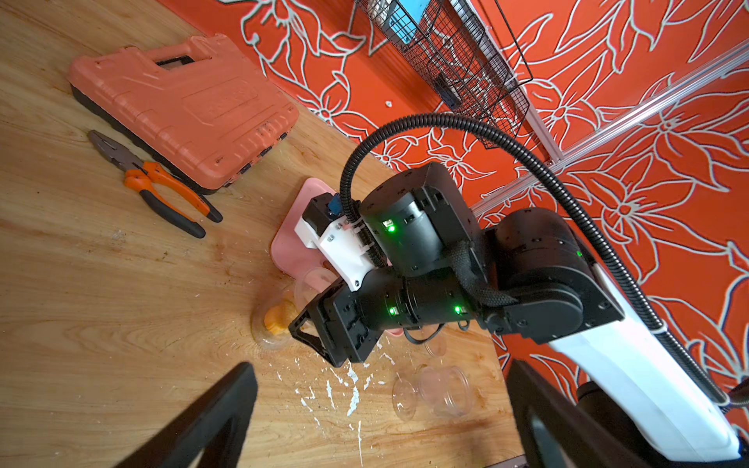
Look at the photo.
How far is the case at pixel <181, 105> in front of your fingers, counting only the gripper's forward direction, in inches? 12.8 inches.
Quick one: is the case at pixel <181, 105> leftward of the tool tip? Yes.
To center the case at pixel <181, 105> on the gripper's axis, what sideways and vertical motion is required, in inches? Left: 10.6 inches, up: 2.6 inches.
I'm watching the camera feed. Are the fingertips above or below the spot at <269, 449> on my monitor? Above.
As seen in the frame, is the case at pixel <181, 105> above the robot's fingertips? Yes.
